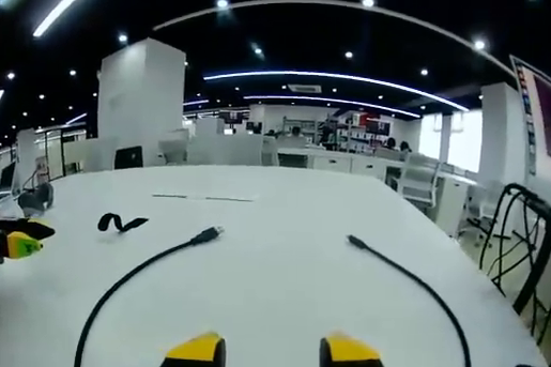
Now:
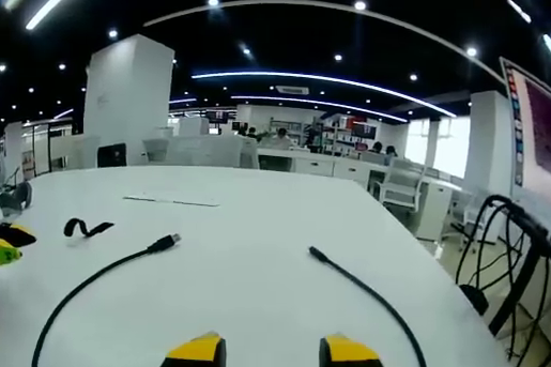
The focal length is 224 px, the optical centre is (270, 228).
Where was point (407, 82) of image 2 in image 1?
[418, 77]
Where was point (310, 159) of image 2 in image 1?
[328, 157]
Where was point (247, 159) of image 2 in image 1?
[267, 157]
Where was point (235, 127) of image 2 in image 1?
[250, 127]
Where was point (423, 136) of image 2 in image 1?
[436, 131]
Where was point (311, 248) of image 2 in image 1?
[350, 237]
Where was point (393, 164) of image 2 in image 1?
[408, 159]
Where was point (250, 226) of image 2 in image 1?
[287, 218]
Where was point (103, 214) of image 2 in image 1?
[134, 210]
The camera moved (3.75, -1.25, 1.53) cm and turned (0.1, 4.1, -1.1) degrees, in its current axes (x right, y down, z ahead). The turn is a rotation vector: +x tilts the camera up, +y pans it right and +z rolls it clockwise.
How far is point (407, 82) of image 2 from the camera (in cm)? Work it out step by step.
Same point in image 1: (418, 77)
Lens distortion: too large to triangulate
Depth ≈ 345.7 cm
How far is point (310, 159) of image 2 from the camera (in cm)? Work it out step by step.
Same point in image 1: (328, 157)
Lens distortion: small
Corrected for the turn = (328, 157) rotated by (-0.1, -4.1, 1.1) degrees = (312, 160)
Disparity in x = 312 − 310 = 2 px, too small to triangulate
Depth ≈ 229.0 cm
